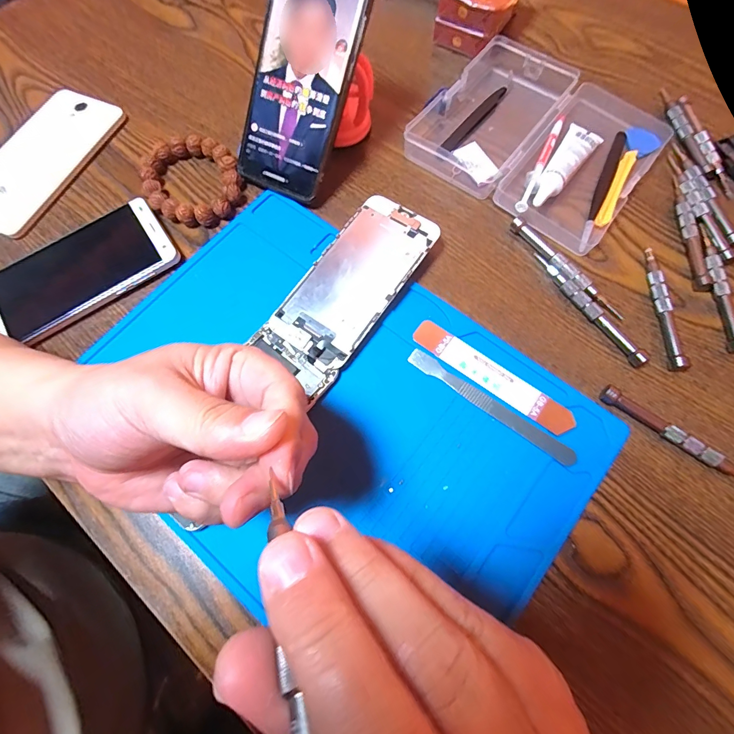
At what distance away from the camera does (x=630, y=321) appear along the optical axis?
27.4cm

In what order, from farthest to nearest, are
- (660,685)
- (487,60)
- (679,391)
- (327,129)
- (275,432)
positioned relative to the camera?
(487,60) > (327,129) > (679,391) > (660,685) > (275,432)

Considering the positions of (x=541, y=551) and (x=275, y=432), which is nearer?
(x=275, y=432)

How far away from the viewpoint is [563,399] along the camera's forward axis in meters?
0.254

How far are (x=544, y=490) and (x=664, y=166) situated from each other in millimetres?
288

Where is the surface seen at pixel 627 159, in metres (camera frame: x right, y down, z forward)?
(0.215, -0.171, 0.315)

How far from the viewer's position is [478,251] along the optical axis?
29.7 centimetres

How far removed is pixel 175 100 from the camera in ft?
1.186

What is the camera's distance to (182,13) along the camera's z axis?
0.412 meters

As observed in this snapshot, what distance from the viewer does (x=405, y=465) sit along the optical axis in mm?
244

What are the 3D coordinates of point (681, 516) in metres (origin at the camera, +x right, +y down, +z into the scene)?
(0.190, 0.091, 0.231)

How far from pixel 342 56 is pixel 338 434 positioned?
265 millimetres

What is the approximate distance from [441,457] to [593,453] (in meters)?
0.095

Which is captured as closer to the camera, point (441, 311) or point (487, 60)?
point (441, 311)

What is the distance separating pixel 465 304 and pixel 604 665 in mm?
230

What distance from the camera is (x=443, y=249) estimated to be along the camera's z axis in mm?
298

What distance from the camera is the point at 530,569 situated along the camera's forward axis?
21.9 cm

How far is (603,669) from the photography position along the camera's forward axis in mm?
209

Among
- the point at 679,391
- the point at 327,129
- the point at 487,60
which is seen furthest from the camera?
the point at 487,60

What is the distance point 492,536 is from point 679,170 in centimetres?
32.8

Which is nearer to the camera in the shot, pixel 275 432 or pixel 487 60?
pixel 275 432

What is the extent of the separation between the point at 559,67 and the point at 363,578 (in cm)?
43.1

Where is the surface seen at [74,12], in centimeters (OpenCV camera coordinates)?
(-31.4, -38.0, 41.1)
